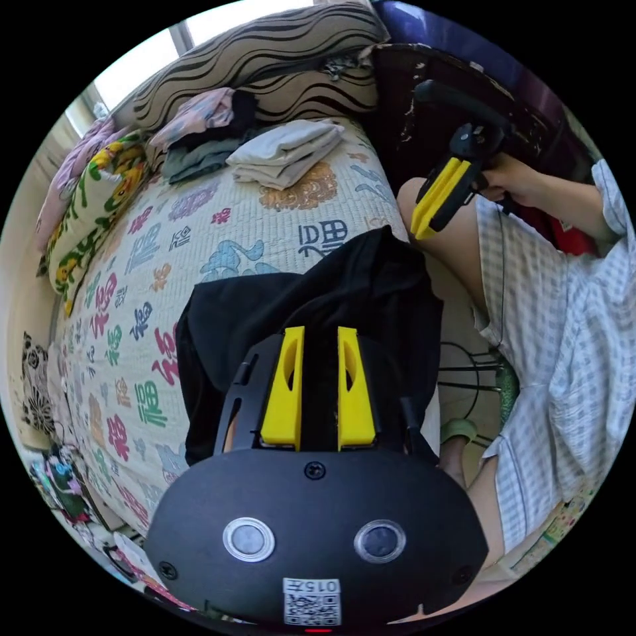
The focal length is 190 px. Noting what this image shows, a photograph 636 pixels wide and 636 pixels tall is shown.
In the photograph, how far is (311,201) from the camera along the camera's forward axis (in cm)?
33.5

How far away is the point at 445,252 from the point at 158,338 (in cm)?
60.4

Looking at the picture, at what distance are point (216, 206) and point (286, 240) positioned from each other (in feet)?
0.805

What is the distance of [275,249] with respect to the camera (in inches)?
12.37

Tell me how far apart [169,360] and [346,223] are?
43.0 cm

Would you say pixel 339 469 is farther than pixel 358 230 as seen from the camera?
No

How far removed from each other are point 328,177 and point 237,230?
0.239 meters

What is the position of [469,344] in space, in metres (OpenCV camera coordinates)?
(0.758, 0.102, 0.767)

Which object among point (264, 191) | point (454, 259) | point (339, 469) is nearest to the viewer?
point (339, 469)

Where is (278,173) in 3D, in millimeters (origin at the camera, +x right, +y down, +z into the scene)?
(-92, -327, 319)

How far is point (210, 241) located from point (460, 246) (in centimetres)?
49.6

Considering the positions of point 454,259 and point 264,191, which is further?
point 264,191

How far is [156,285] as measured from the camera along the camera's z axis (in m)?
0.330

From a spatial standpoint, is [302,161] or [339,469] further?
[302,161]

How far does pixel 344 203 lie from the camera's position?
1.075 feet

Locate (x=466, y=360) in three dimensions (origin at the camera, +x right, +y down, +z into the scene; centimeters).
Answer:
(73.0, 18.0, 75.2)

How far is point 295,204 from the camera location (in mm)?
336

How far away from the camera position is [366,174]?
351 millimetres

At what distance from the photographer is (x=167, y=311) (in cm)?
31.0

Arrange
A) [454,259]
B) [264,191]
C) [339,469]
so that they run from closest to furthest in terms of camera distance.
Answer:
[339,469] < [454,259] < [264,191]

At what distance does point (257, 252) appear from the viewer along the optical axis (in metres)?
0.317

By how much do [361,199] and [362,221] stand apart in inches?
2.50

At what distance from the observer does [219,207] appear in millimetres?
361
